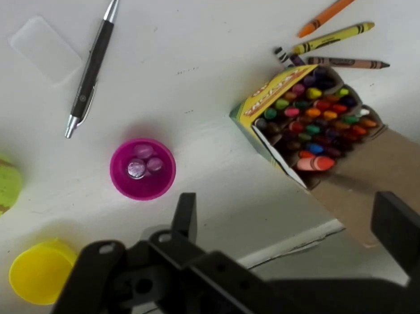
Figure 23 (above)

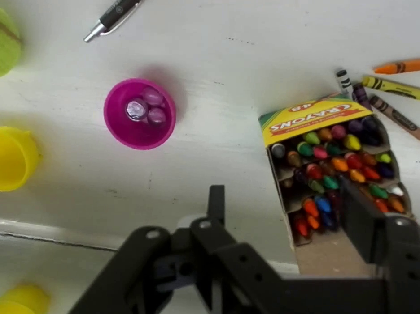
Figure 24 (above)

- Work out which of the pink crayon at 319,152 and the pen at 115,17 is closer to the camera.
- The pink crayon.
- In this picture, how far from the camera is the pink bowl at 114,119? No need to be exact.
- About 11 inches.
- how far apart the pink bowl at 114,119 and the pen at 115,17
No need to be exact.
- About 3 inches.
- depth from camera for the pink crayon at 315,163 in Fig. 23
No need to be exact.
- About 9 inches.
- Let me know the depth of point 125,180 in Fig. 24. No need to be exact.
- About 13 inches.
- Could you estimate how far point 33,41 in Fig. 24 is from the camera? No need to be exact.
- About 12 inches.
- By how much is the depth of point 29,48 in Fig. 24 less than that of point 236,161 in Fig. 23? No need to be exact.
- 2 inches.
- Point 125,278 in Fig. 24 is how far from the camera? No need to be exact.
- About 4 inches.
